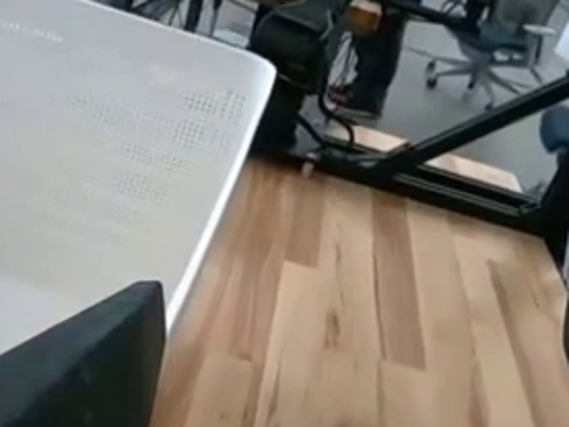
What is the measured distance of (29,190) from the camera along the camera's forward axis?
46.3 cm

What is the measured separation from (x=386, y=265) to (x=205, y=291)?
20.0 centimetres

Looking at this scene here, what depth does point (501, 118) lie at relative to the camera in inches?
29.71

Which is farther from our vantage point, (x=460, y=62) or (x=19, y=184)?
(x=460, y=62)

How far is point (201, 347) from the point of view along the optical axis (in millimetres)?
501

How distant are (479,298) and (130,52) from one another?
1.378ft

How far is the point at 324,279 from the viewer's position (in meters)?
0.616

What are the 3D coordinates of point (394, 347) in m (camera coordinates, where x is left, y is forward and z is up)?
(-0.093, 0.561, -0.113)

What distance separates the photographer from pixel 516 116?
74.8cm

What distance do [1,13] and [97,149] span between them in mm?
100

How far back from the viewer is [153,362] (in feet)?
0.344

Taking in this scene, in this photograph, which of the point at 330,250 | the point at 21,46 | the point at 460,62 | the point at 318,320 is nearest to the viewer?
the point at 21,46

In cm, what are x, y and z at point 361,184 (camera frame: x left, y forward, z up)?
(-9.4, 80.1, 3.5)

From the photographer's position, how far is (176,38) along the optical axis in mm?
407

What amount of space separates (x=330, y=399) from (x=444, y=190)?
39.4 cm

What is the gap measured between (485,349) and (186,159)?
327mm

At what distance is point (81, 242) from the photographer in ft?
1.567

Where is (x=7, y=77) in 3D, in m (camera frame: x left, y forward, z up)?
(0.175, 0.429, 0.086)

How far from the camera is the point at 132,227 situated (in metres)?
0.467

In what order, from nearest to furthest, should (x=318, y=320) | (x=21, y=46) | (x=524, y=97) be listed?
(x=21, y=46) < (x=318, y=320) < (x=524, y=97)

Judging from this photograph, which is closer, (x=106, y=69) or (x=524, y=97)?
(x=106, y=69)

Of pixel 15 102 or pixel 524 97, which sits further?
pixel 524 97

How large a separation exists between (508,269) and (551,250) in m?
0.107
